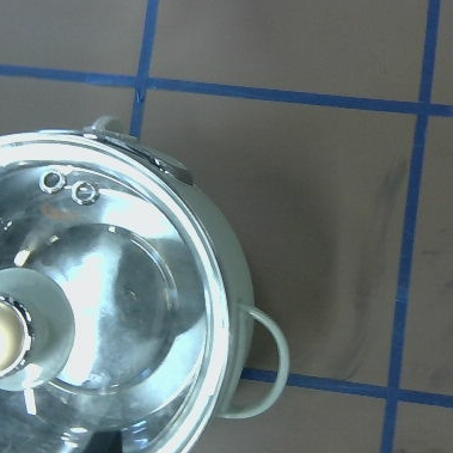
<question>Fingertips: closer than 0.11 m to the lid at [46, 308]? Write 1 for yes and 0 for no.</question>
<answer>0</answer>
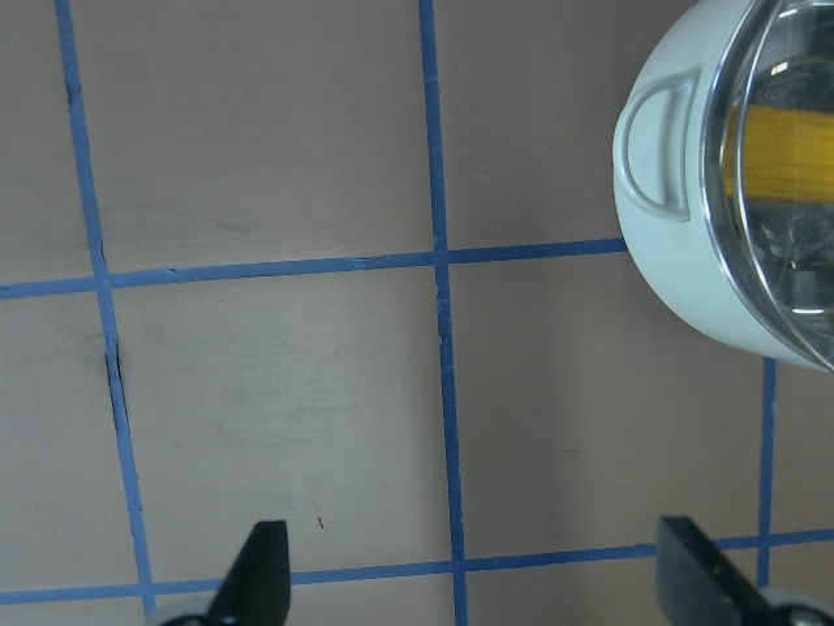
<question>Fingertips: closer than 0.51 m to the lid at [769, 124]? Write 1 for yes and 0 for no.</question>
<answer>1</answer>
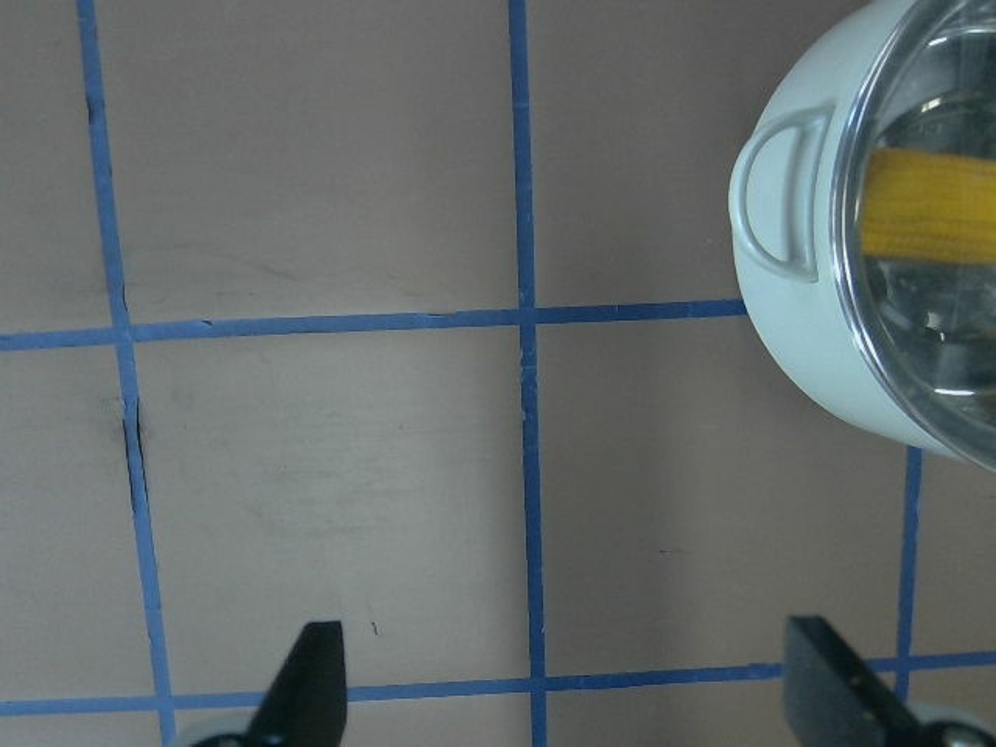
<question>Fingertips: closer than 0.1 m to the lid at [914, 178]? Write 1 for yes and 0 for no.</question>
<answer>0</answer>
